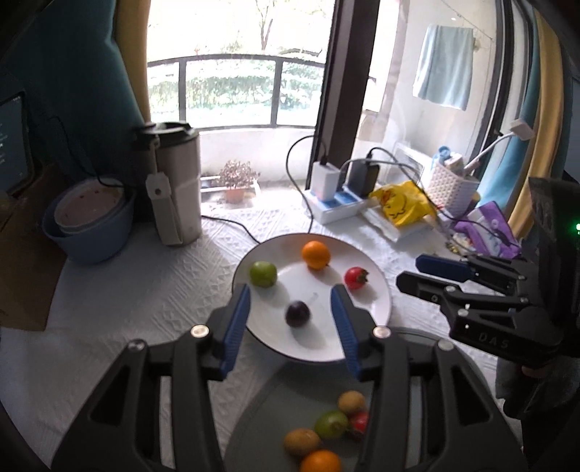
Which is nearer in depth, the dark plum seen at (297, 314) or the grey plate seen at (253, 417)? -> grey plate
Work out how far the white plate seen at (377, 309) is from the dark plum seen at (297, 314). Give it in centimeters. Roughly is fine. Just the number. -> 9
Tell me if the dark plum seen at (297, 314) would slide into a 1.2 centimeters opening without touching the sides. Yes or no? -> no
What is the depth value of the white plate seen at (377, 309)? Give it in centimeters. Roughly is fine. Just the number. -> 23
